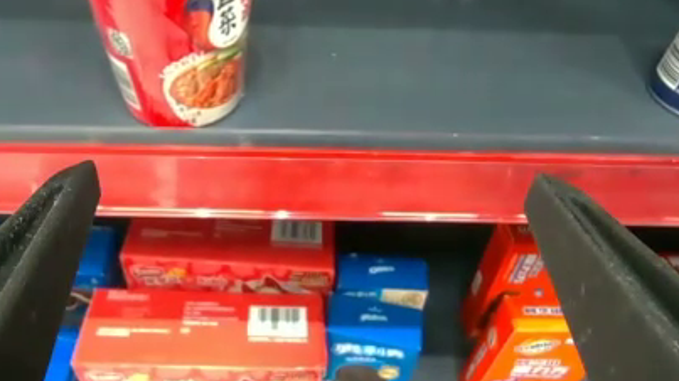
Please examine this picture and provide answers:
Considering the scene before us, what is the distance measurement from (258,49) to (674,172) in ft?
0.797

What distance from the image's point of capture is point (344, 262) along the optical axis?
582 mm

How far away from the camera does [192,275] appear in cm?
55.1

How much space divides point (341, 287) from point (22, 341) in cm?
48.5

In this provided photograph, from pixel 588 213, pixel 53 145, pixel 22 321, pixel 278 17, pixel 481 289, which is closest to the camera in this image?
pixel 22 321

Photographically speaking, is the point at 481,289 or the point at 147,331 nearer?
the point at 147,331

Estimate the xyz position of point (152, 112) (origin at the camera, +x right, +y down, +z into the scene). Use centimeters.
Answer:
(-10.0, -4.2, 28.9)

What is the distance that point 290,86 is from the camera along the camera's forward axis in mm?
327

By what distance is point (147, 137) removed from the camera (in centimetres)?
29.0

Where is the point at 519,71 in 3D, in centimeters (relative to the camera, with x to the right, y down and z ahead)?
(10.9, -7.2, 36.1)

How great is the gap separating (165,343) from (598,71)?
39.0 cm

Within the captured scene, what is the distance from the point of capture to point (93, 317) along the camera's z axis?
48.1cm

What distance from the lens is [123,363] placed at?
45.5 centimetres

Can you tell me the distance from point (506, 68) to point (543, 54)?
0.032 metres

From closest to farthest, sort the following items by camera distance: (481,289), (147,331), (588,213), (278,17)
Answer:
(588,213), (278,17), (147,331), (481,289)

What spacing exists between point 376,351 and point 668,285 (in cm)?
45.7

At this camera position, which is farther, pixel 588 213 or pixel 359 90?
pixel 359 90

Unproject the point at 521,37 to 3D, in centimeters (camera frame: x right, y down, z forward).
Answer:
(11.8, -10.0, 38.9)

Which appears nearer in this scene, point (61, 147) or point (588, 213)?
point (588, 213)

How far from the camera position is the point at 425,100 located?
0.331 meters

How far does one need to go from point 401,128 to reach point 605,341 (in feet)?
0.705

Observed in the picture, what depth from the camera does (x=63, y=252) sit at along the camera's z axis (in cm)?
10.0

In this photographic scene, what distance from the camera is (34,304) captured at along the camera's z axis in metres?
0.086
